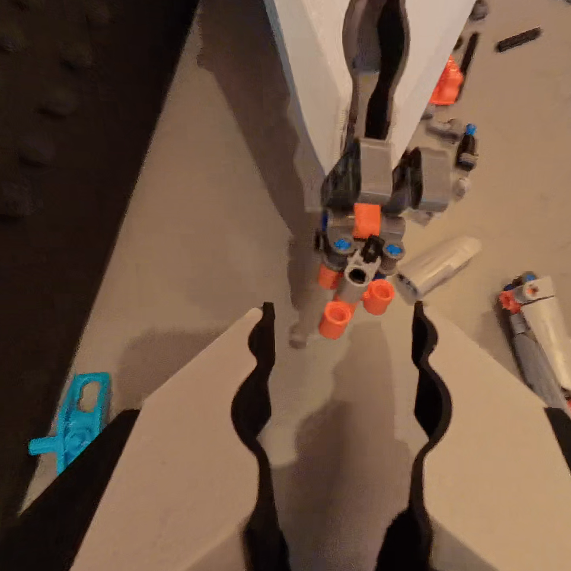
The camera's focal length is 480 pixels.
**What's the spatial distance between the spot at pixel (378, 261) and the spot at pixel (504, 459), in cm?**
~7.1 cm.

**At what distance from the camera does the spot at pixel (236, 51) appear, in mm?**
~242 mm.

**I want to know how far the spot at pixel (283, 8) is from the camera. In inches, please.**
~5.4 in.

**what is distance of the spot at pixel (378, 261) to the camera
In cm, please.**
~13.5 cm.

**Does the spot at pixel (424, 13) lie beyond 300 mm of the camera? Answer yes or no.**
No.

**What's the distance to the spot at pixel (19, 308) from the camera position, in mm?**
~163 mm.

